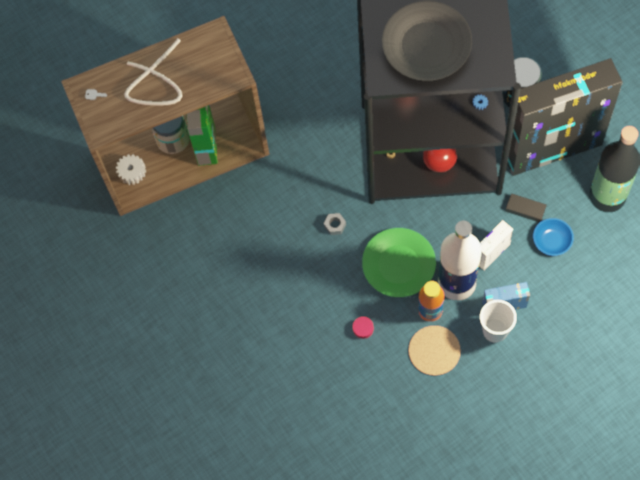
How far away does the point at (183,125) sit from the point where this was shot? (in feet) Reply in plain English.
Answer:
The distance from the camera to the point at (183,125) is 9.9 feet.
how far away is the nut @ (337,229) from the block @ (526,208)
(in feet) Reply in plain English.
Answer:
The Euclidean distance from the block @ (526,208) to the nut @ (337,229) measures 1.3 feet.
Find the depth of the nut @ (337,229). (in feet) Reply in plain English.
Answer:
From where the picture was taken, the nut @ (337,229) is about 9.9 feet away.
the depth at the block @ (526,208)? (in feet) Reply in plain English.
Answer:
The block @ (526,208) lies at roughly 9.8 feet from the camera.
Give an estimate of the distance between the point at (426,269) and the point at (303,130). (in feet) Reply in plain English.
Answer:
From the point at (426,269) to the point at (303,130) it is 1.3 feet.
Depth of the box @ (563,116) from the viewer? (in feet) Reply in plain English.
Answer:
Along the camera's viewing axis, the box @ (563,116) is 9.3 feet out.
